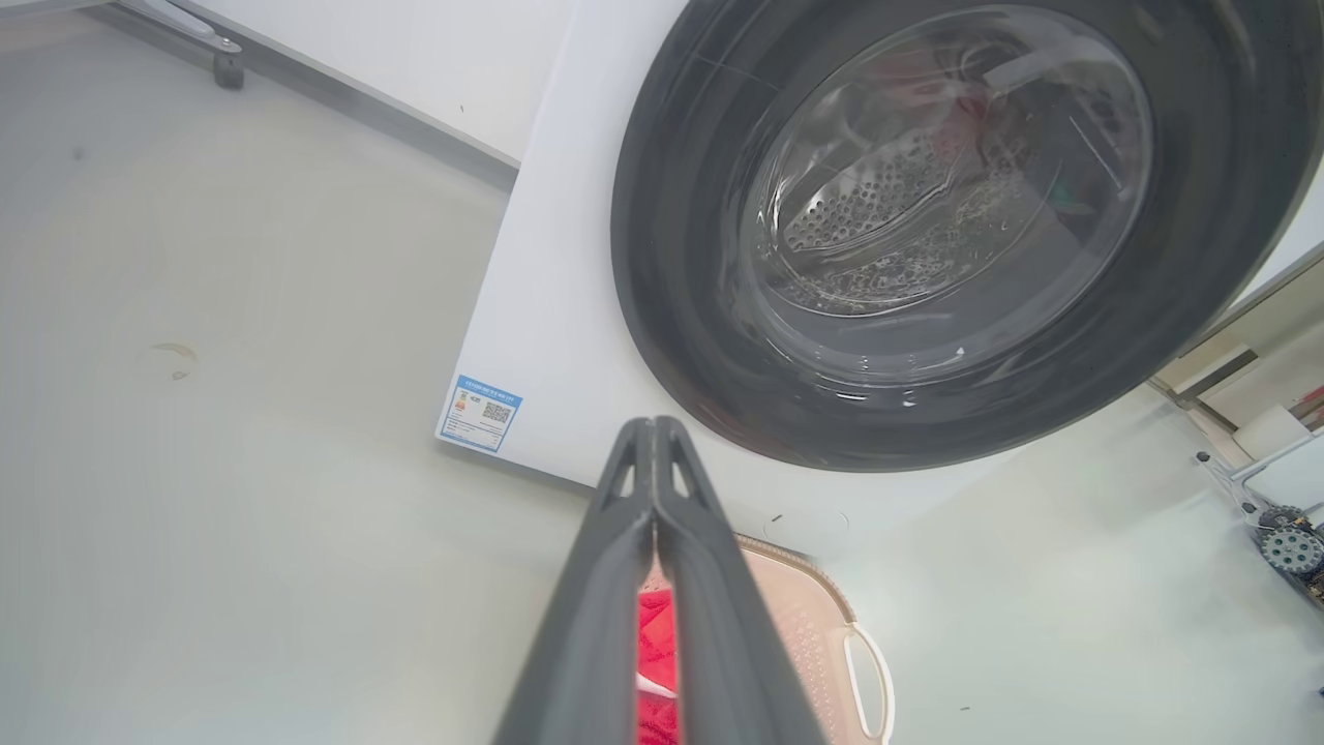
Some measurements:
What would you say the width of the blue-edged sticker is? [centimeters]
6.9 cm
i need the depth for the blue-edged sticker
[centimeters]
55.6 cm
